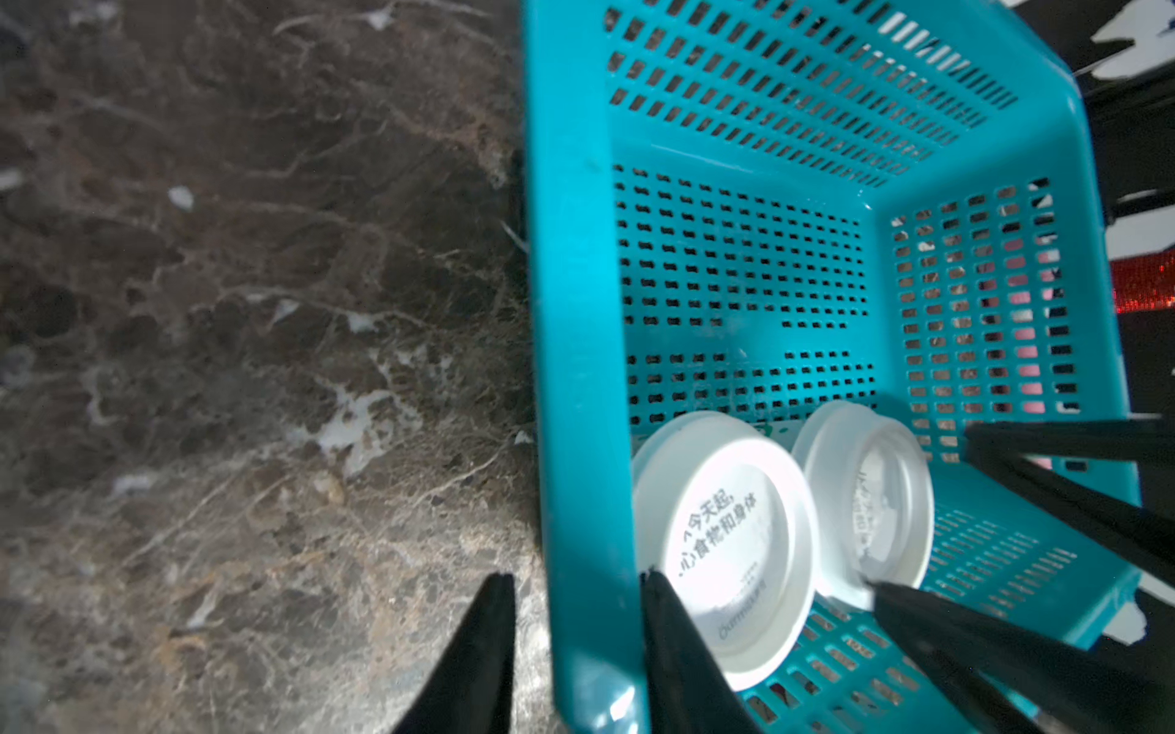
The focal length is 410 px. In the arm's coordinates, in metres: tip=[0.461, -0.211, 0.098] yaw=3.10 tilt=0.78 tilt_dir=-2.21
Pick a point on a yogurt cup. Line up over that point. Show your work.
Yogurt cup: at (724, 511)
Spot straight below the gripper: (482, 520)
Gap right in the picture ≈ 0.053 m
Gap up in the picture ≈ 0.010 m
Picture right, in the arm's axes = (cos(yaw), sin(yaw)) = (cos(3.10), sin(3.10)) = (-0.999, 0.042)
Picture up, in the arm's axes = (-sin(yaw), cos(yaw)) = (-0.042, -0.999)
Move = gap right × picture right + gap up × picture up = 0.053 × (-0.999, 0.042) + 0.010 × (-0.042, -0.999) = (-0.053, -0.008) m
Goal = tip + move = (0.461, -0.211) + (-0.053, -0.008) = (0.408, -0.219) m
Distance to move = √((-0.053)² + (-0.008)²) = 0.054 m
Already lined up (within 0.02 m)? 0.054 ≥ 0.02, so no
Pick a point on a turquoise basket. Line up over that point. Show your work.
Turquoise basket: at (817, 212)
Spot straight below the gripper: (482, 520)
Gap right in the picture ≈ 0.226 m
Gap up in the picture ≈ 0.169 m
Picture right, in the arm's axes = (cos(yaw), sin(yaw)) = (cos(3.10), sin(3.10)) = (-0.999, 0.042)
Picture up, in the arm's axes = (-sin(yaw), cos(yaw)) = (-0.042, -0.999)
Move = gap right × picture right + gap up × picture up = 0.226 × (-0.999, 0.042) + 0.169 × (-0.042, -0.999) = (-0.233, -0.159) m
Goal = tip + move = (0.461, -0.211) + (-0.233, -0.159) = (0.228, -0.370) m
Distance to move = √((-0.233)² + (-0.159)²) = 0.282 m
Already lined up (within 0.02 m)? 0.282 ≥ 0.02, so no
